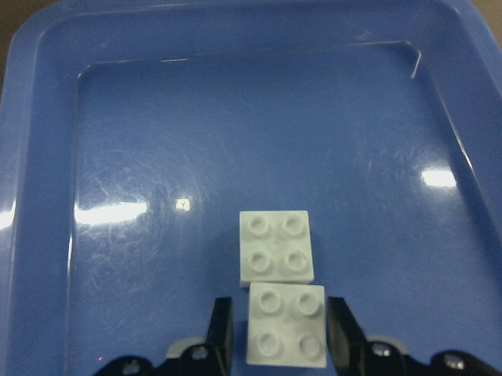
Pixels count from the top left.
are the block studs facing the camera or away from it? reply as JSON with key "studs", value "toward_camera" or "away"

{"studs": "toward_camera"}

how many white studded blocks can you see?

There are two white studded blocks.

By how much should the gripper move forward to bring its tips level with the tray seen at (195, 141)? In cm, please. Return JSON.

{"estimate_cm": 5.5}

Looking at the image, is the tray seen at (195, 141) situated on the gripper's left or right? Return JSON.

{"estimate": "left"}

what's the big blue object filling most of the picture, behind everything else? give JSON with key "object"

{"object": "tray"}

